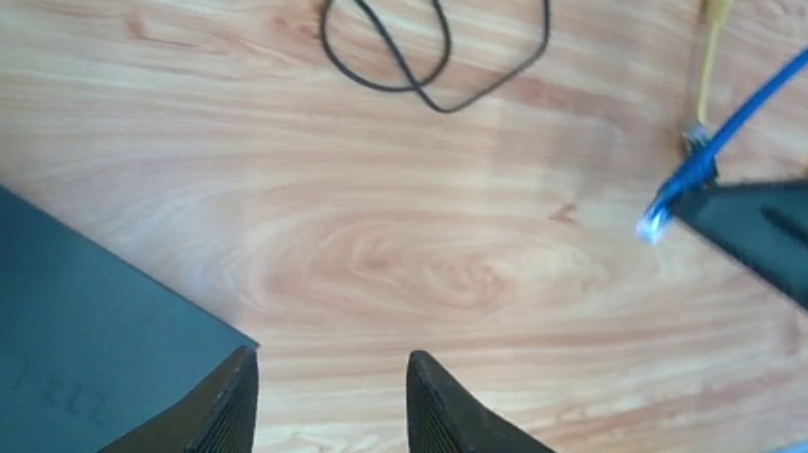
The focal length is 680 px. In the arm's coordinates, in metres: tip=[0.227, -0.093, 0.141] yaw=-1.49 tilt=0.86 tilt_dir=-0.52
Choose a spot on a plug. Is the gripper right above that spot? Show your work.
Plug: pixel (664, 210)
Going straight down, the gripper lands at: (162, 279)
Error right in the picture ~ 0.209 m
Error up in the picture ~ 0.018 m
Picture right, in the arm's axes = (cos(yaw), sin(yaw)) = (cos(-1.49), sin(-1.49)) = (0.081, -0.997)
Picture up, in the arm's axes = (-sin(yaw), cos(yaw)) = (0.997, 0.081)
Move = error right * picture right + error up * picture up = 0.209 * (0.081, -0.997) + 0.018 * (0.997, 0.081) = (0.035, -0.207) m
Goal = tip + move = (0.227, -0.093) + (0.035, -0.207) = (0.262, -0.300) m
Distance to move = sqrt(0.035**2 + (-0.207)**2) = 0.210 m
Lined up (within 0.02 m)? 0.210 >= 0.02, so no
